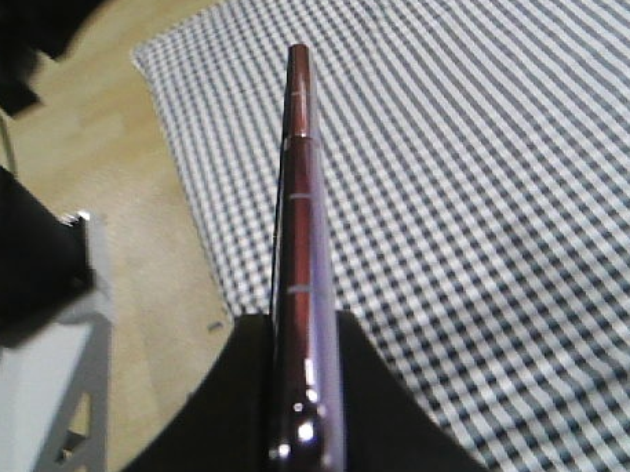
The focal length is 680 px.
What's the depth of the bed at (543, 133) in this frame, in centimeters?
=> Around 84.1 centimeters.
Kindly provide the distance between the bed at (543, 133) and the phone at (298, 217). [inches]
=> About 30.6 inches.
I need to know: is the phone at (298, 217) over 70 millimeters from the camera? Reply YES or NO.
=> YES
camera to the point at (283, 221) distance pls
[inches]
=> 5.1 inches.
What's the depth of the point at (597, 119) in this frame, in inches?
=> The point at (597, 119) sits about 32.7 inches away.
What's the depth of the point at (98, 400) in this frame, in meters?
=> About 0.550 meters from the camera.
